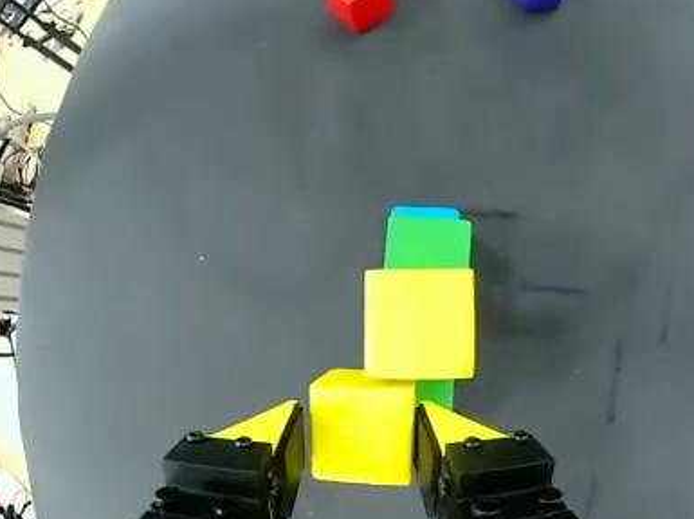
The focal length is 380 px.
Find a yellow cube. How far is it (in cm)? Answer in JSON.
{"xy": [419, 309], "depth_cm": 10.2}
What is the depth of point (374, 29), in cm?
21.2
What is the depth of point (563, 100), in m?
0.190
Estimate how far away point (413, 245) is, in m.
0.134
